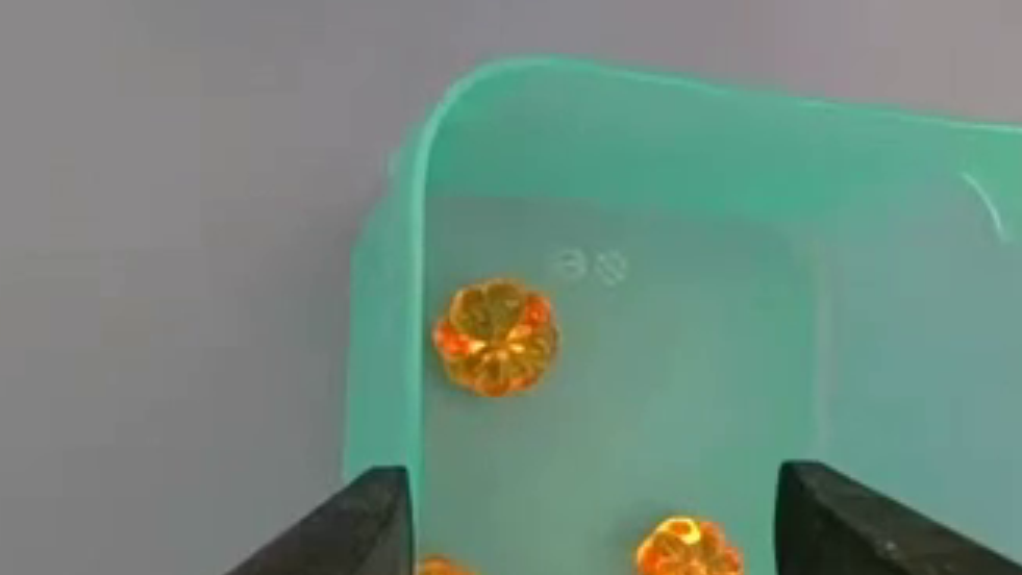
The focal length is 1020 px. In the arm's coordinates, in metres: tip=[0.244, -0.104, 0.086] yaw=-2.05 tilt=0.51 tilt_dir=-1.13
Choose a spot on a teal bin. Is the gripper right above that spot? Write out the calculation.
Teal bin: at (817, 264)
Where the gripper would land: (400, 472)
Offset right in the image ≈ 0.095 m
Offset up in the image ≈ 0.045 m
Image right, in the arm's axes = (cos(yaw), sin(yaw)) = (cos(-2.05), sin(-2.05)) = (-0.461, -0.887)
Image up, in the arm's axes = (-sin(yaw), cos(yaw)) = (0.887, -0.461)
Move = offset right × image right + offset up × image up = 0.095 × (-0.461, -0.887) + 0.045 × (0.887, -0.461) = (-0.004, -0.105) m
Target = tip + move = (0.244, -0.104) + (-0.004, -0.105) = (0.240, -0.209) m
Distance to move = √((-0.004)² + (-0.105)²) = 0.105 m
Lined up (within 0.02 m)? 0.105 ≥ 0.02, so no
